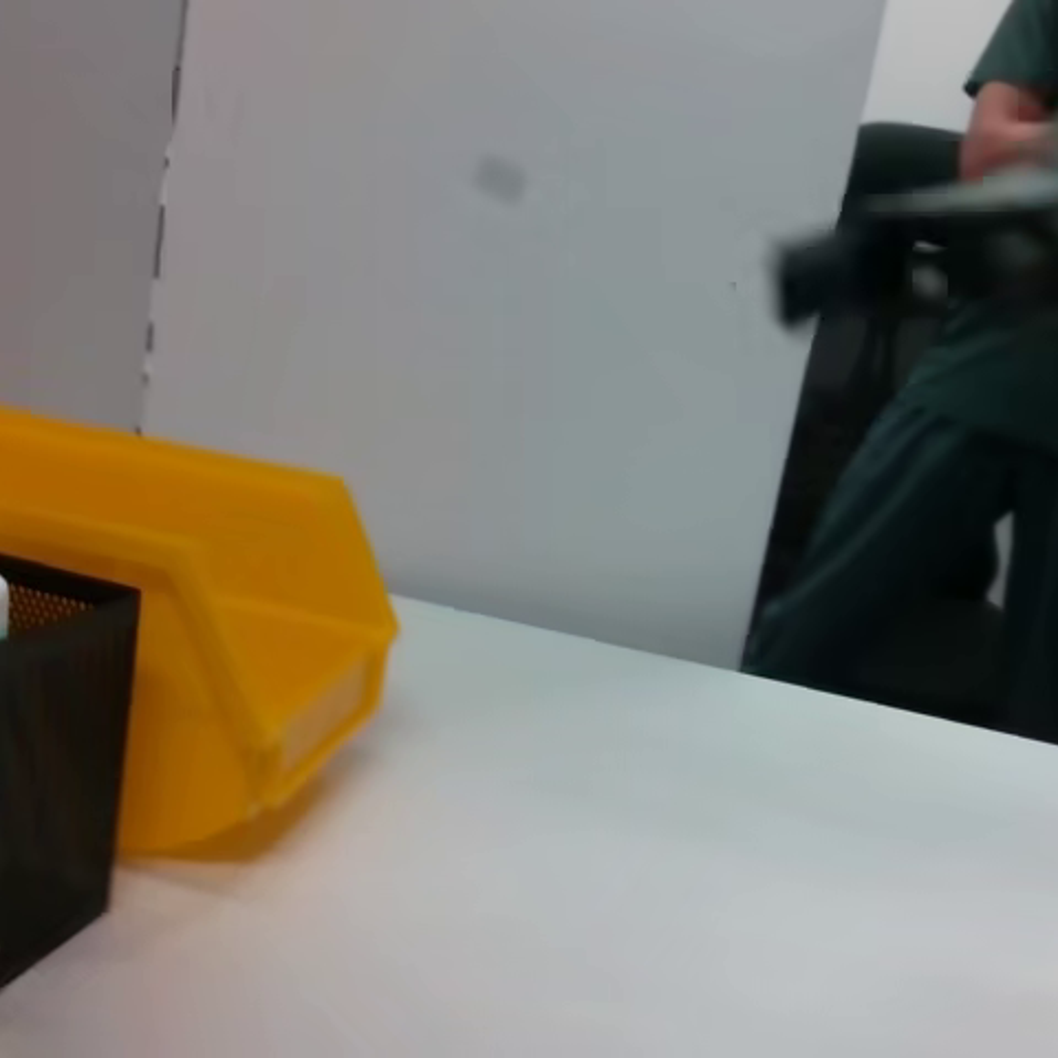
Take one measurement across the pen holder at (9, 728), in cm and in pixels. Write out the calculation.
Physical size ≈ 12.6 cm
Edges: (14, 560), (14, 977)
Size in pixels = 977 - 560 = 417 px
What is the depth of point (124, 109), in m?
0.745
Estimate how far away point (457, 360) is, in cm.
81.9
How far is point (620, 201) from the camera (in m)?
0.791
